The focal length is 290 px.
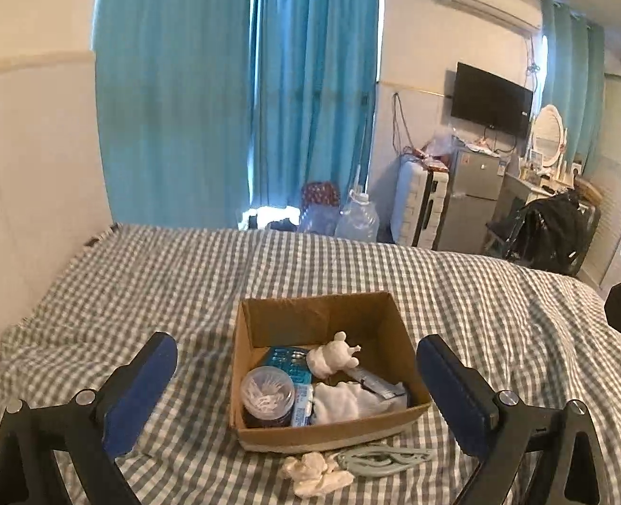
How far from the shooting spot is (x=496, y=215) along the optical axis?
1.904 m

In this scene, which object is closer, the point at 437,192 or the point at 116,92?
the point at 116,92

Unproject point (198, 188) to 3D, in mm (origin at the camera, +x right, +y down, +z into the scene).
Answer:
(-570, -330, 1393)

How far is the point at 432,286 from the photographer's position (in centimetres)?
57.4

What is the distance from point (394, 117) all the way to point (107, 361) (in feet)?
7.215

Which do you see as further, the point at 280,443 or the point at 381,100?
the point at 381,100

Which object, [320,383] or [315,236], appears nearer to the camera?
[320,383]

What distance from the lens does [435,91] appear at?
5.913ft

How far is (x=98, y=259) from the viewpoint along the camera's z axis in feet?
1.778

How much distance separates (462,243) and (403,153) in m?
0.793

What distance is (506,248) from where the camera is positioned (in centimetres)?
120.7

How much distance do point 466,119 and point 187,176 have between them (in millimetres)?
1955

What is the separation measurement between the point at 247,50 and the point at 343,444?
2232 millimetres

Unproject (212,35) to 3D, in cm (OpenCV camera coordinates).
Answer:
(-49.7, -113.5, 115.3)

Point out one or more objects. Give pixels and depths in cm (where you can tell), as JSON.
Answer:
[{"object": "grey-and-white checked bed sheet", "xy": [165, 278], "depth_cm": 54.9}, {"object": "white cloth", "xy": [342, 402], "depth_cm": 32.4}, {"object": "white suitcase", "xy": [416, 207], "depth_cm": 182.5}, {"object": "teal pack", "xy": [288, 361], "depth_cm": 40.7}, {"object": "grey-green plastic hanger", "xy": [383, 456]}, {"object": "open cardboard box", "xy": [330, 435], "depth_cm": 26.7}]

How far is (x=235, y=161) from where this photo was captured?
186.0 centimetres

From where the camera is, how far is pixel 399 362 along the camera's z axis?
0.362m

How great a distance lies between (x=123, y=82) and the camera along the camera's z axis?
2.210 feet
